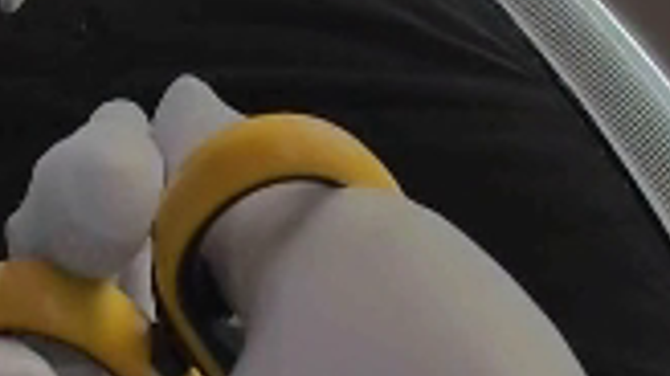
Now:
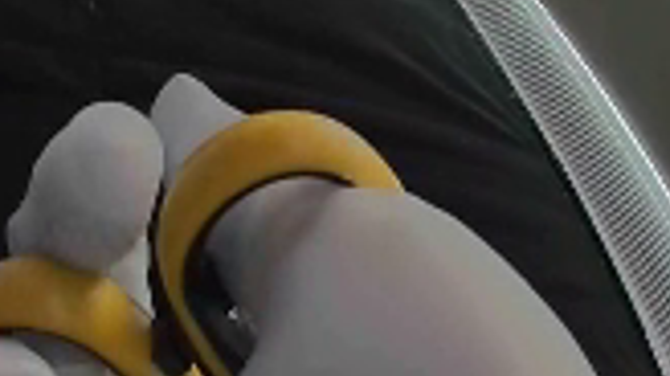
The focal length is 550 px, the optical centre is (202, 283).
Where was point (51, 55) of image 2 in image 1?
[50, 84]
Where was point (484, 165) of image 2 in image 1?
[496, 109]
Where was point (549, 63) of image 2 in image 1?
out of view
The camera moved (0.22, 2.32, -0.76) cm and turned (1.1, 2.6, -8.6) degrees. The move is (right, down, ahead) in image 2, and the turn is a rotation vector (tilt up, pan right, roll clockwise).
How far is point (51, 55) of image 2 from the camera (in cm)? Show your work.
Match in image 1: (50, 84)
Lens distortion: too large to triangulate
Estimated depth ≈ 94.5 cm
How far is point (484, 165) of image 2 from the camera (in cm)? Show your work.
Match in image 1: (496, 109)
Lens distortion: too large to triangulate
Estimated depth ≈ 119.8 cm
